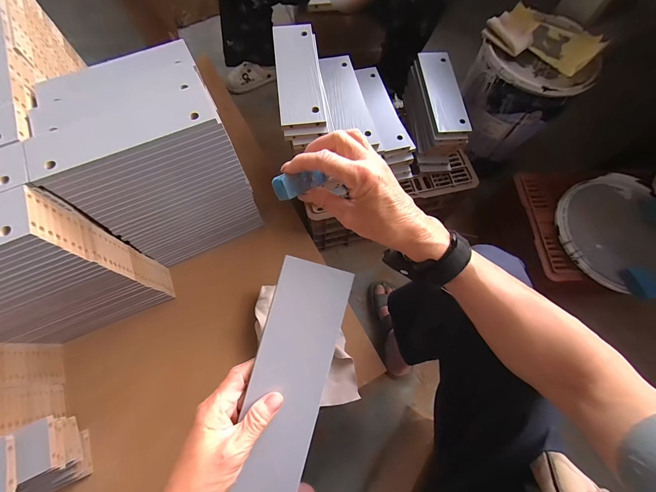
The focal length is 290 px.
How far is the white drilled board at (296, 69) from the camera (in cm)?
56.1
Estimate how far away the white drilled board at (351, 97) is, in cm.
64.3
